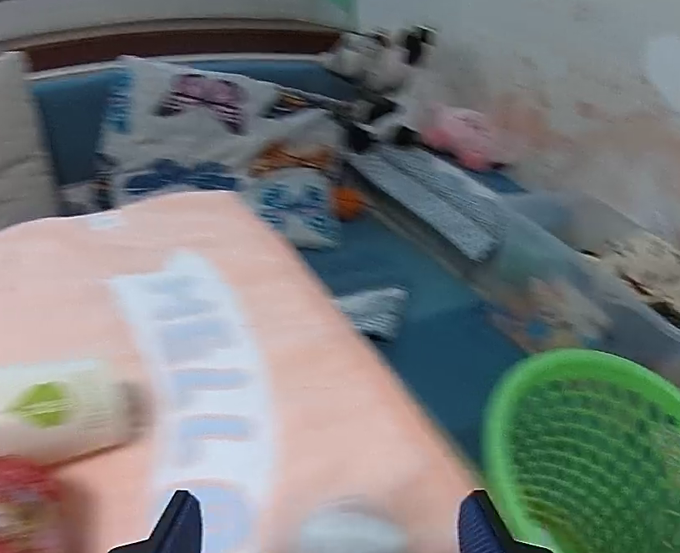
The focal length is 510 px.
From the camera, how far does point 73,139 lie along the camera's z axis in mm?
1072

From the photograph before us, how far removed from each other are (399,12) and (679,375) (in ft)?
4.222

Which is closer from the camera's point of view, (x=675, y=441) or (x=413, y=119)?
(x=675, y=441)

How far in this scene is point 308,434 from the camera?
12.27 inches

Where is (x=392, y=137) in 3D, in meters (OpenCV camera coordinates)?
(0.134, -0.358, 1.277)

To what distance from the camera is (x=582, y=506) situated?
0.473m

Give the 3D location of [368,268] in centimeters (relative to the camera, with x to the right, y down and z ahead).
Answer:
(6.2, -1.8, 110.9)

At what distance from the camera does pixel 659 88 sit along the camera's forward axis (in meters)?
0.838

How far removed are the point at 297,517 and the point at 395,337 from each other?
663 mm

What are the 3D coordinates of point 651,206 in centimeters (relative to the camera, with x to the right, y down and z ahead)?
(63.1, -17.0, 90.9)

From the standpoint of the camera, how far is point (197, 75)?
1120mm

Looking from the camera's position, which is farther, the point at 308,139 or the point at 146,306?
the point at 308,139

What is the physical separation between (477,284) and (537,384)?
0.690 m

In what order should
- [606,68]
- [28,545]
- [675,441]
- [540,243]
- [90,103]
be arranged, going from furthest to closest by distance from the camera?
[90,103] → [606,68] → [540,243] → [675,441] → [28,545]

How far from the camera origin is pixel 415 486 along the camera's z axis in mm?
285

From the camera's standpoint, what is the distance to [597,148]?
100.0 cm

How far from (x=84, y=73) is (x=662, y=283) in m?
1.302

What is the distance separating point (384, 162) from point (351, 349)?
989 mm

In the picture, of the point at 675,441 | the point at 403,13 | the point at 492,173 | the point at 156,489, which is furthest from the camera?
the point at 403,13

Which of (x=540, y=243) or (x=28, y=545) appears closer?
(x=28, y=545)

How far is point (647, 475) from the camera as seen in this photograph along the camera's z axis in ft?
1.365

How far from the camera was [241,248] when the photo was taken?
0.495 meters

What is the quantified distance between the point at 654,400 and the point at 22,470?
0.496 m
